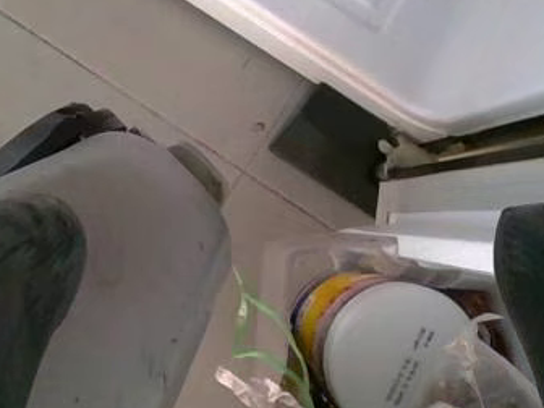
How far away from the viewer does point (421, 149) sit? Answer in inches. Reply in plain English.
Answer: Measured from the camera, point (421, 149) is 18.8 inches away.
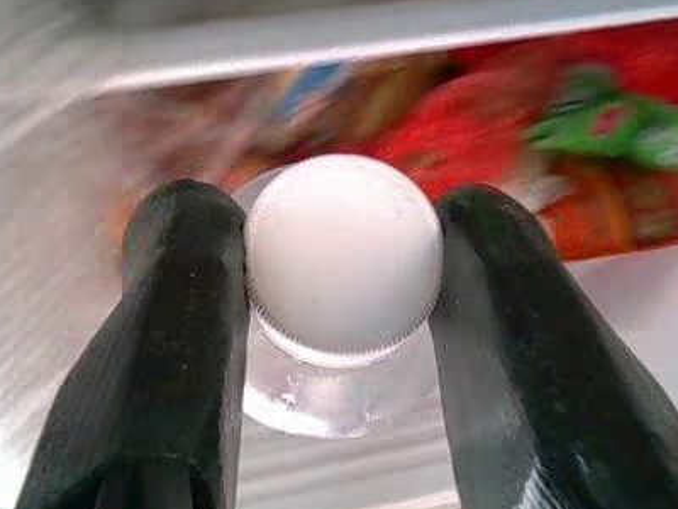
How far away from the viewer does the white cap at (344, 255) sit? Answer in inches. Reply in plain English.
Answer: Measured from the camera, the white cap at (344, 255) is 3.7 inches away.
